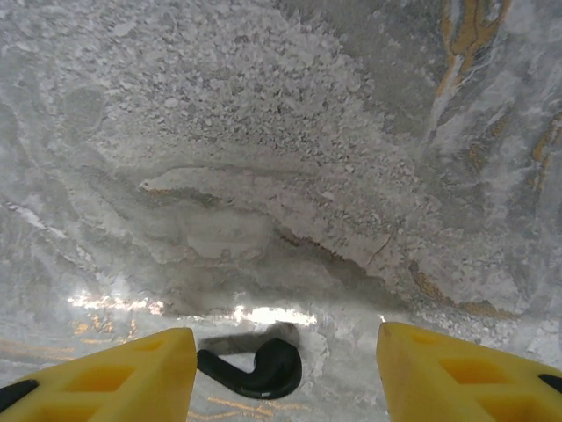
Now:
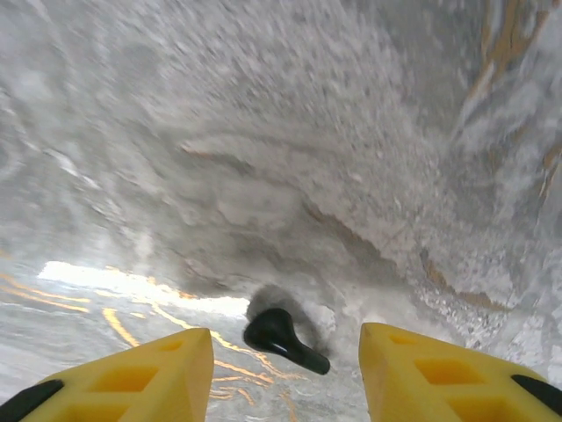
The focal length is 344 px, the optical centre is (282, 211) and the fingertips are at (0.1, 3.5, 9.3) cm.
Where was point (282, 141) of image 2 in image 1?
[243, 167]
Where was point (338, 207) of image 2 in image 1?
[313, 228]
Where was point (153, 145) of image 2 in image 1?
[113, 188]
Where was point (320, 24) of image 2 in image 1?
[265, 41]
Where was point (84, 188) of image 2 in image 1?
[52, 239]
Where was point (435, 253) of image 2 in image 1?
[426, 265]
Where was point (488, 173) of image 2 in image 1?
[472, 173]
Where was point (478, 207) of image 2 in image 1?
[466, 210]
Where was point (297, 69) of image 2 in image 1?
[247, 92]
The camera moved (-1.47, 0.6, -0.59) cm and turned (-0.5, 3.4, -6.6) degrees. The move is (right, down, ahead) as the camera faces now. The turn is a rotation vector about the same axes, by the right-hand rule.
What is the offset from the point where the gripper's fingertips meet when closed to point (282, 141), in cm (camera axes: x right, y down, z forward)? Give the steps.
Same point in image 1: (243, 167)
Lens distortion: small
Without the rotation = (243, 167) rotated by (0.5, -3.4, 6.6) degrees = (228, 158)
Disparity in x = 228 − 282 = -54 px
Pixels from centre = 228 − 282 = -54 px
Depth = (focal length × move right − pixels from centre × move ahead) ÷ disparity = (344 × (-1.47) − (-54) × (-0.59)) ÷ (-54) = (-505.68 − 31.86) ÷ (-54) = -537.54 ÷ (-54) = 10.0 cm
Right of the camera = (x − centre x) × depth ÷ focal length = (282 − 282) × 10.0 ÷ 344 = 0.0 cm
Down from the camera = (y − centre y) × depth ÷ focal length = (141 − 211) × 10.0 ÷ 344 = -2.0 cm
Offset = (right, down, depth) − fingertips = (0.0, -2.0, 10.0) − (0.1, 3.5, 9.3) = (-0.1, -5.5, 0.7) cm
Is that point where the fingertips would close? no
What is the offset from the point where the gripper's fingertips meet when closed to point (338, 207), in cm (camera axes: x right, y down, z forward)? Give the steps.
Same point in image 1: (313, 228)
Lens distortion: small
Without the rotation = (313, 228) rotated by (0.5, -3.4, 6.6) degrees = (291, 227)
Disparity in x = 291 − 338 = -47 px
Pixels from centre = 291 − 282 = 9 px
Depth = (focal length × move right − pixels from centre × move ahead) ÷ disparity = (344 × (-1.47) − 9 × (-0.59)) ÷ (-47) = (-505.68 − (-5.31)) ÷ (-47) = -500.37 ÷ (-47) = 10.6 cm
Right of the camera = (x − centre x) × depth ÷ focal length = (338 − 282) × 10.6 ÷ 344 = 1.7 cm
Down from the camera = (y − centre y) × depth ÷ focal length = (207 − 211) × 10.6 ÷ 344 = -0.1 cm
Offset = (right, down, depth) − fingertips = (1.7, -0.1, 10.6) − (0.1, 3.5, 9.3) = (1.6, -3.6, 1.3) cm
Is that point where the fingertips would close? no
